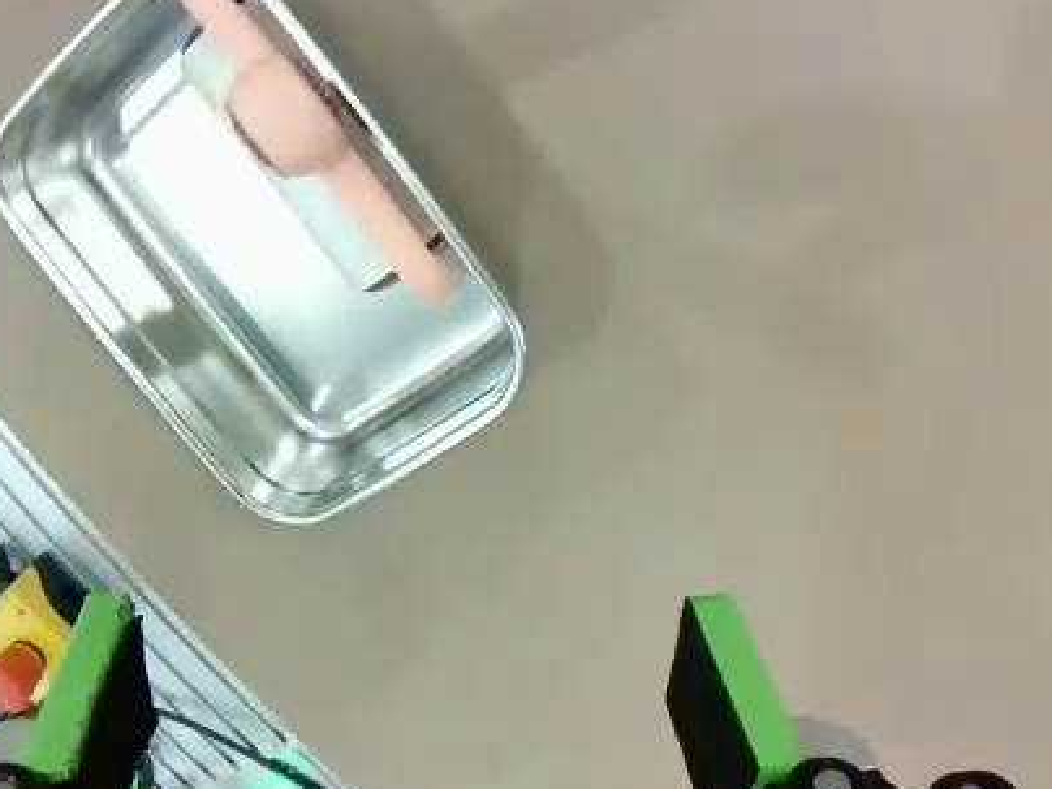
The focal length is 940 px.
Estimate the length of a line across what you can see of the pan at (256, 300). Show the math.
True size ≈ 18.7 cm
Opposite edges: (81, 31), (426, 462)
Apparent size = sqrt((426 - 81)^2 + (462 - 31)^2) = 552 px
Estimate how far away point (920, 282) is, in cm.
32.0
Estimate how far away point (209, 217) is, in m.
0.358
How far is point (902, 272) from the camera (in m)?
0.319
